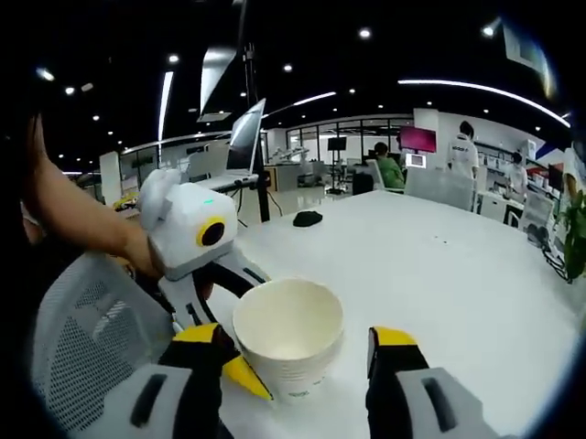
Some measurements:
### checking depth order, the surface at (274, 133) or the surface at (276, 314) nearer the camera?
The surface at (276, 314).

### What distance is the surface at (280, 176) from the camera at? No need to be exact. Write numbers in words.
Four hundred sixty-six centimetres.

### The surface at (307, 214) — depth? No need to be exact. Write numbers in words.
Sixty-one centimetres.

